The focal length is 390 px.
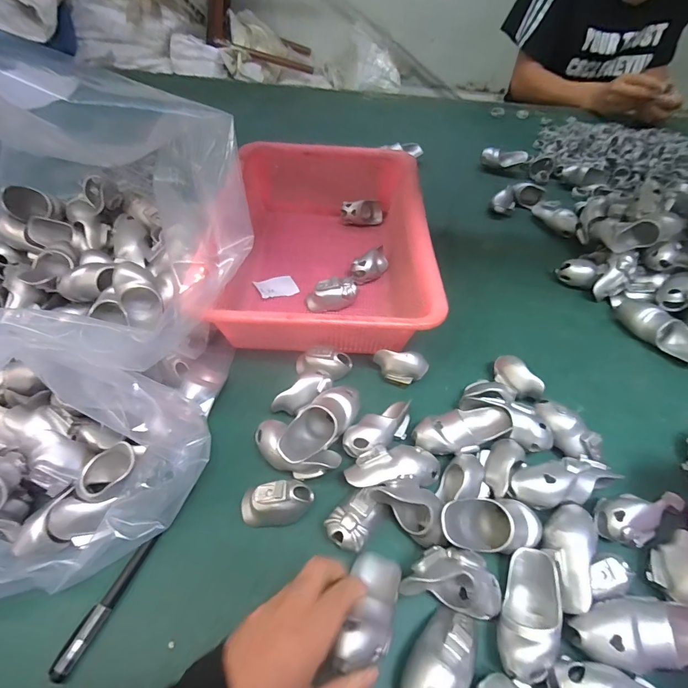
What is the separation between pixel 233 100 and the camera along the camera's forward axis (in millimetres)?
915

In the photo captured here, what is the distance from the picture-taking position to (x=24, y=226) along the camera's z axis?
1.513 ft

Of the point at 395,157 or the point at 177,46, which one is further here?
the point at 177,46

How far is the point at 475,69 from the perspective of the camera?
1.62m

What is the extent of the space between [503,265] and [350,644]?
0.48 metres

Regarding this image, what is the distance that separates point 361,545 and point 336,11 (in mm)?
1925

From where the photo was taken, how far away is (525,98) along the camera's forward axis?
102.5 cm

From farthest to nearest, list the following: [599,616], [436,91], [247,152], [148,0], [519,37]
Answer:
[436,91] → [148,0] → [519,37] → [247,152] → [599,616]

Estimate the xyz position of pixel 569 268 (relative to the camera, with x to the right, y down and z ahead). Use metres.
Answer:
(0.302, -0.102, 0.522)

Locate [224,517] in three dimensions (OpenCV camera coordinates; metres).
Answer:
(-0.101, 0.146, 0.329)

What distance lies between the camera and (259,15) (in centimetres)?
151.9

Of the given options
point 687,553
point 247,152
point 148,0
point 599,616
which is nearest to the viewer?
point 599,616

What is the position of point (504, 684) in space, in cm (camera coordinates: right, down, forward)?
(10.4, 22.0, 25.2)

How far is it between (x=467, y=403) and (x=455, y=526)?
0.13 m

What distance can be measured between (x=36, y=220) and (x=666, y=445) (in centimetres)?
71.9

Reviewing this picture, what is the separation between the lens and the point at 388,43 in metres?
1.58

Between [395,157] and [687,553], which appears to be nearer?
[687,553]

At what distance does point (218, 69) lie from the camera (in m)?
1.39

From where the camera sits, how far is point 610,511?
0.32 m

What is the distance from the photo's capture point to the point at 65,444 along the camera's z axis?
0.32m

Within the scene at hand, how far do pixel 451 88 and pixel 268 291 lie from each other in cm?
165.9

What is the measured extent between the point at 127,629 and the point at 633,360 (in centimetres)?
56.2

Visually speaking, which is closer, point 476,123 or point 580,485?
point 580,485
